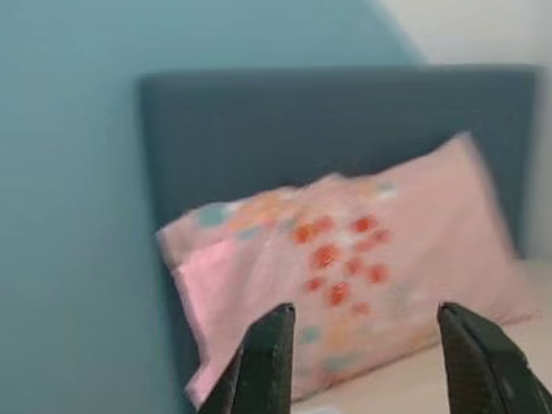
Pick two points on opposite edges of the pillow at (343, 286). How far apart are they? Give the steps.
Real span ≈ 32.8 cm
Edges: (315, 182), (367, 370)
Span in pixels = √((367 − 315)² + (370 − 182)²) = 195 px
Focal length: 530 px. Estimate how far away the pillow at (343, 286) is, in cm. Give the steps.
Depth = focal length × real span / span in pixels = 530 × 32.8 / 195 = 89.1 cm
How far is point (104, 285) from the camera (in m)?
0.927
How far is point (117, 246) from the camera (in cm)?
91.9
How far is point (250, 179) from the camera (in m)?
0.911
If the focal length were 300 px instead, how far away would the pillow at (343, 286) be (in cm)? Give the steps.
Depth = focal length × real span / span in pixels = 300 × 32.8 / 195 = 50.5 cm
